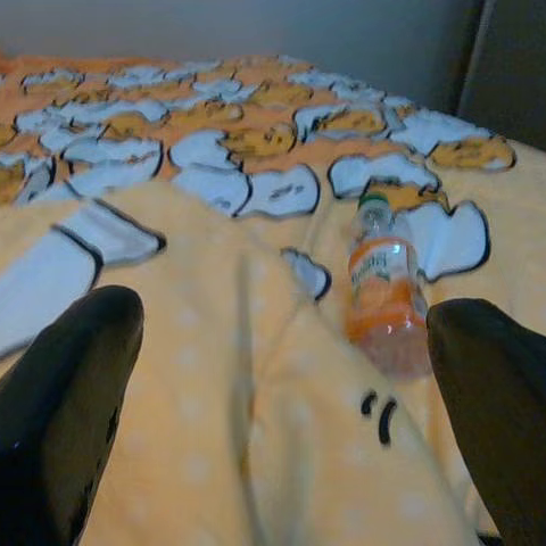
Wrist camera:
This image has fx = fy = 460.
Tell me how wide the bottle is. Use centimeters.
The width of the bottle is 4.7 cm.
